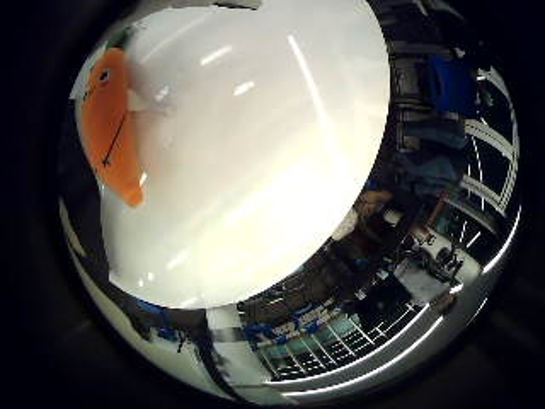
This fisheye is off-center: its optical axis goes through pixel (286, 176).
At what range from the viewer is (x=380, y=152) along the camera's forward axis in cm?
149.7

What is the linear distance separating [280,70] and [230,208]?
0.155 m

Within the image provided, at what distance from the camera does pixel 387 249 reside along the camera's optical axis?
617mm

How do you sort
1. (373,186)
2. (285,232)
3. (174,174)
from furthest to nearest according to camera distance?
1. (373,186)
2. (285,232)
3. (174,174)

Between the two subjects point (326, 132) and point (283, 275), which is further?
point (283, 275)

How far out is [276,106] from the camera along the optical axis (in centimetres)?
11.7

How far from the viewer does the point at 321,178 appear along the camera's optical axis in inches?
6.81

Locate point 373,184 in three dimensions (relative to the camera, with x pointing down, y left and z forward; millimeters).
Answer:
(94, -699, 936)

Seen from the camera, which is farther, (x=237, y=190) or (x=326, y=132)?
(x=326, y=132)

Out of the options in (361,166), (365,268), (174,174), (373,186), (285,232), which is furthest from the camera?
(373,186)

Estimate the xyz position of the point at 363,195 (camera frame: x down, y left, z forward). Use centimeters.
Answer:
(17.0, -58.5, 91.2)

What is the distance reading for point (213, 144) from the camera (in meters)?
0.106

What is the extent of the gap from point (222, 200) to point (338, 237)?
1261mm

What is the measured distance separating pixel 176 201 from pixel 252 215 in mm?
89

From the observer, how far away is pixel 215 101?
93 millimetres

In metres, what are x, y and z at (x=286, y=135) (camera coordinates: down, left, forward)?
(-0.040, 0.002, 0.132)

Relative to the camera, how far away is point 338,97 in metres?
0.141

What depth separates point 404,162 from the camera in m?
1.108

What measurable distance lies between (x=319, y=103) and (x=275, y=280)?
13.03 inches

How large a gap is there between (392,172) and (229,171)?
2321 mm

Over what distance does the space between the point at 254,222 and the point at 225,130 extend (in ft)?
0.369

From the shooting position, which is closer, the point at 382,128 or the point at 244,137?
the point at 244,137

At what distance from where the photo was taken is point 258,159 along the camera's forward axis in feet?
0.422
